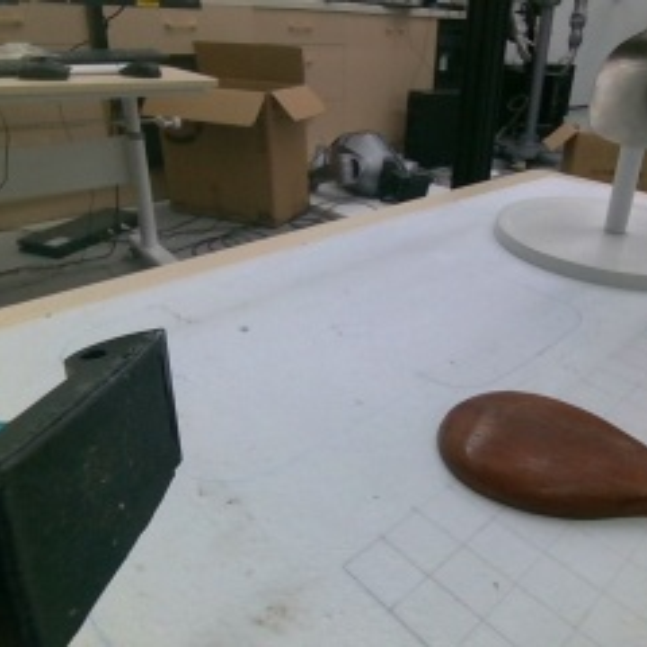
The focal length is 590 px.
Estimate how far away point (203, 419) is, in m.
0.278
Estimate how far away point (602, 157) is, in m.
2.646
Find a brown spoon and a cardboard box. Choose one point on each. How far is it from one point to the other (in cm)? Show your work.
Brown spoon: at (529, 448), depth ~ 24.9 cm
Cardboard box: at (235, 155), depth ~ 224.6 cm
Difference across the image ~ 97.3 cm
Depth difference = 224.6 - 24.9 = 199.7 cm
Straight-line distance = sqrt(difference across the image**2 + depth difference**2) = sqrt(97.3**2 + 199.7**2) = 222.1 cm
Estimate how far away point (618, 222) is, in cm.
51.3
